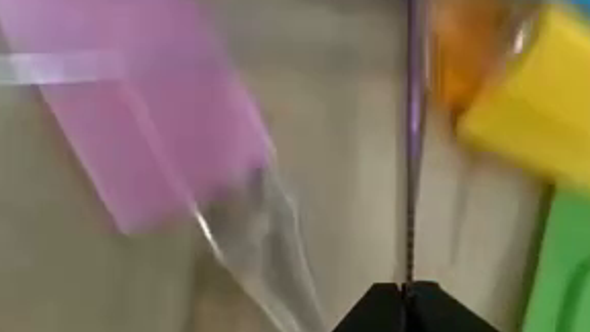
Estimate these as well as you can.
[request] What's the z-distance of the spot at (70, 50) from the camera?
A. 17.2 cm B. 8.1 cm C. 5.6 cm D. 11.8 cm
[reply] D. 11.8 cm
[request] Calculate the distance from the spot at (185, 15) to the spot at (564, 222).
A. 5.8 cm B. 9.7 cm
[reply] B. 9.7 cm
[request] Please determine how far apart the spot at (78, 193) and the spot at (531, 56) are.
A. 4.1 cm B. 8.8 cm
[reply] B. 8.8 cm
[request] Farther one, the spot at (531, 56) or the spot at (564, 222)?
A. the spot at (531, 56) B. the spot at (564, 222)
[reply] B. the spot at (564, 222)
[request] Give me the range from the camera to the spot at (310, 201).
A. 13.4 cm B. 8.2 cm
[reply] A. 13.4 cm
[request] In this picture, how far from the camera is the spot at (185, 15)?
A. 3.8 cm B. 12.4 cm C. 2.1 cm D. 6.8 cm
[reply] B. 12.4 cm
